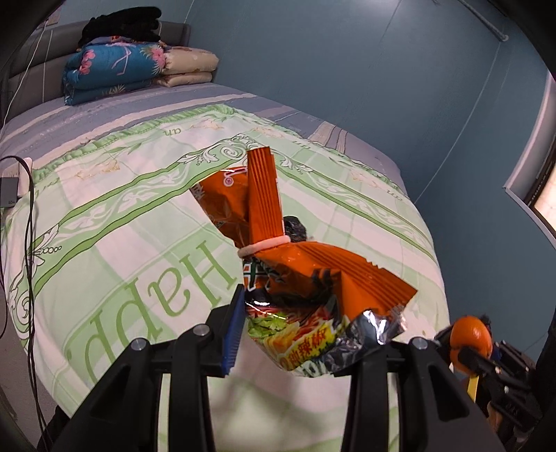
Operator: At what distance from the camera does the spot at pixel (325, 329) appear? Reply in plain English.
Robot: The estimated depth of the spot at pixel (325, 329) from the camera is 2.7 inches.
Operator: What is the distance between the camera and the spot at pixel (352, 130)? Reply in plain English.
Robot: From the lens, the spot at pixel (352, 130) is about 56.0 inches away.
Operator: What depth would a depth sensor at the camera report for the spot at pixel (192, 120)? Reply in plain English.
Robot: The camera is separated from the spot at pixel (192, 120) by 22.8 inches.
